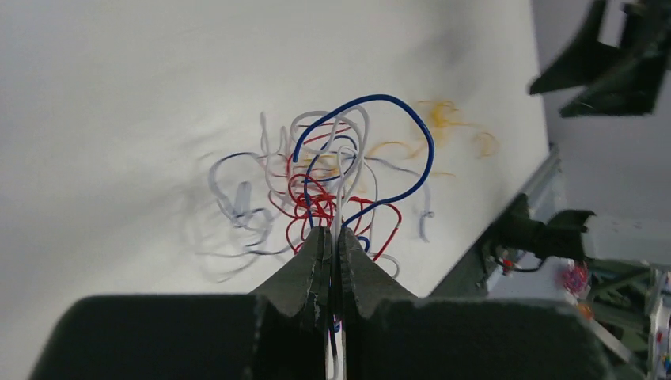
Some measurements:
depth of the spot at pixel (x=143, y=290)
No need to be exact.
29 cm.
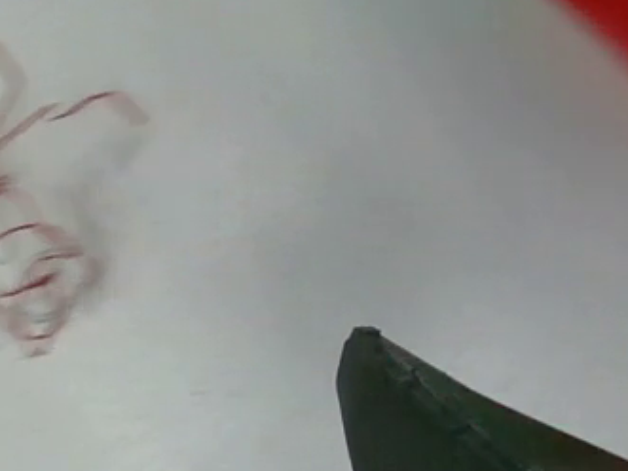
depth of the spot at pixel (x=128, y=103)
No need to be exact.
36 cm.
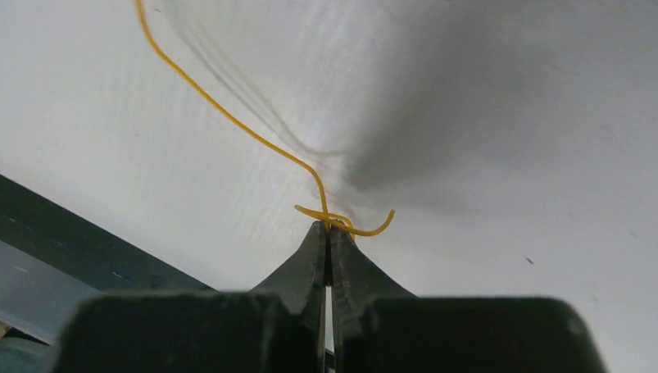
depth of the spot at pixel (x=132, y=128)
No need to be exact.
17 cm.
